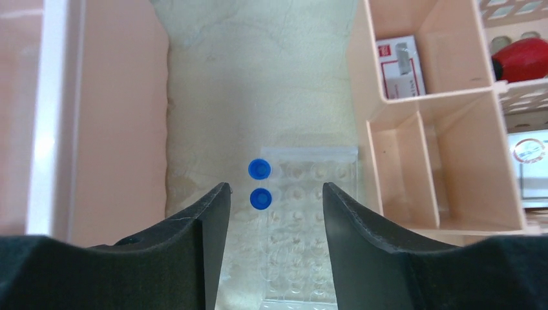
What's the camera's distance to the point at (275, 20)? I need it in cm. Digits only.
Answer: 27.3
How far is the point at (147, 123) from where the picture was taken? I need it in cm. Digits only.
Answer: 21.9
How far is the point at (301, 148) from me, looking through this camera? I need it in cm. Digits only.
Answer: 25.4
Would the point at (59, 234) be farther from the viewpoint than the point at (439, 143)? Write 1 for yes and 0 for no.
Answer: 0
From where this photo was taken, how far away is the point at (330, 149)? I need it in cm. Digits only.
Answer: 25.1
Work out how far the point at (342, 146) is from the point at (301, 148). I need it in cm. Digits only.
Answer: 3.6
